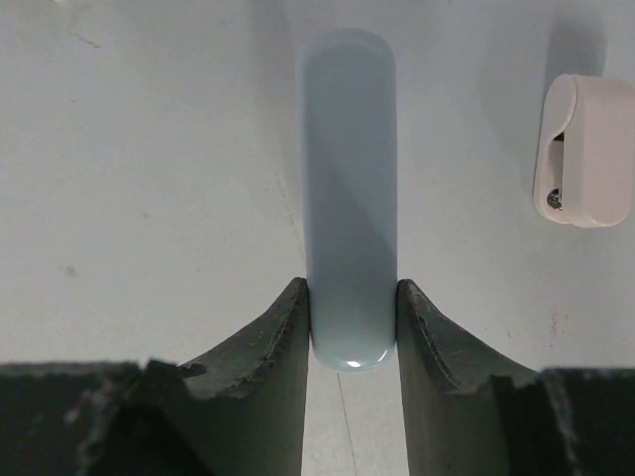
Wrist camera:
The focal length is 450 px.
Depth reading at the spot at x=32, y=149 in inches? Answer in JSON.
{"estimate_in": 8.5}

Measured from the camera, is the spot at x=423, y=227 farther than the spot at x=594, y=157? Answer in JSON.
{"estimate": true}

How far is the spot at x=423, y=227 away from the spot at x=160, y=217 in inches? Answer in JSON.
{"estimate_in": 4.9}

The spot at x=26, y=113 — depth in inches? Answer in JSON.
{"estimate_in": 8.4}

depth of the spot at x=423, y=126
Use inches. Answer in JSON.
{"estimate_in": 8.0}

